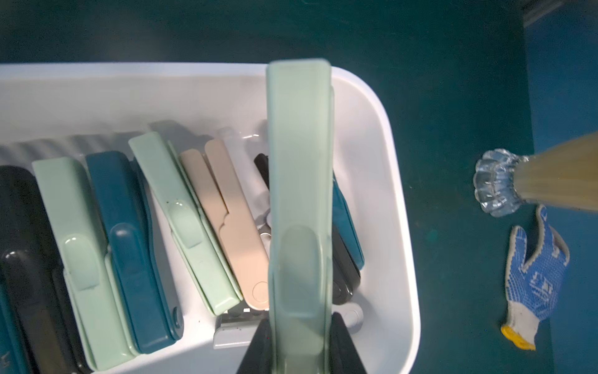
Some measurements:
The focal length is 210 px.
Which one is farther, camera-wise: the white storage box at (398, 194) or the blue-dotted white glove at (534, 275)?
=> the blue-dotted white glove
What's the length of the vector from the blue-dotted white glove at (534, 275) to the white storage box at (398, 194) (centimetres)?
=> 34.5 cm
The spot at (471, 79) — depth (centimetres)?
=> 29.5 cm
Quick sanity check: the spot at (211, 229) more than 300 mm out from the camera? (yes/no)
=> no
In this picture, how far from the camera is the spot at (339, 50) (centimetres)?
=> 23.3 cm
